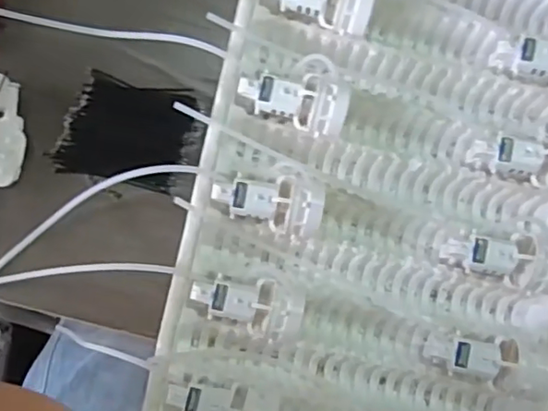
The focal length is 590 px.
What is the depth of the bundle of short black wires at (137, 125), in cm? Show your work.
Opposite edges: (64, 122), (200, 152)
True size ≈ 9.2 cm
Size in the image = √((200 − 64)² + (152 − 122)²) = 139 px
Depth = focal length × true size ÷ size in the image = 590 × 9.2 ÷ 139 = 39.1 cm
